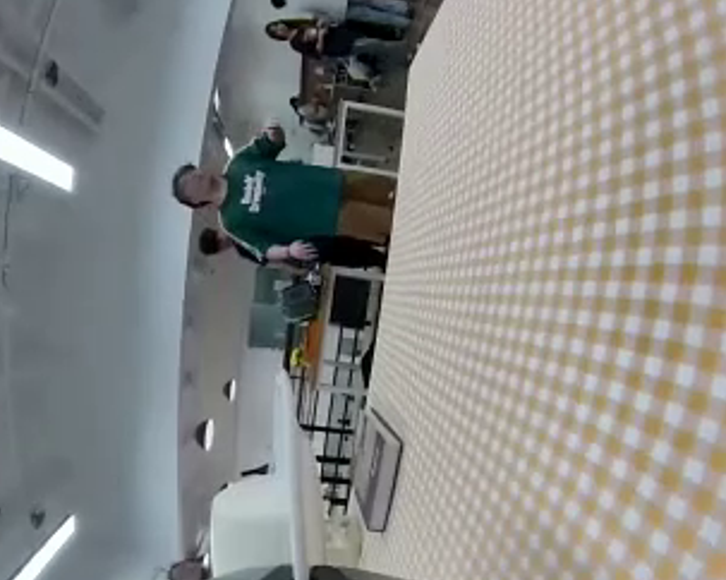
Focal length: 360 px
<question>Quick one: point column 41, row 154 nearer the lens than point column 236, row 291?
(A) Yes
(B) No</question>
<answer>A</answer>
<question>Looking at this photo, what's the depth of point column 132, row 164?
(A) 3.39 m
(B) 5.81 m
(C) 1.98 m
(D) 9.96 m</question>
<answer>A</answer>
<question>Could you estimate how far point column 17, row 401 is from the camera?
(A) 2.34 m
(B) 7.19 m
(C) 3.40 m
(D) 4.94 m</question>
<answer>A</answer>
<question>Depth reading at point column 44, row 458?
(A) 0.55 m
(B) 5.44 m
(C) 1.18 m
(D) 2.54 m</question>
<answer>D</answer>
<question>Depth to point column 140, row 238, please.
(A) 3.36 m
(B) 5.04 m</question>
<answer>A</answer>
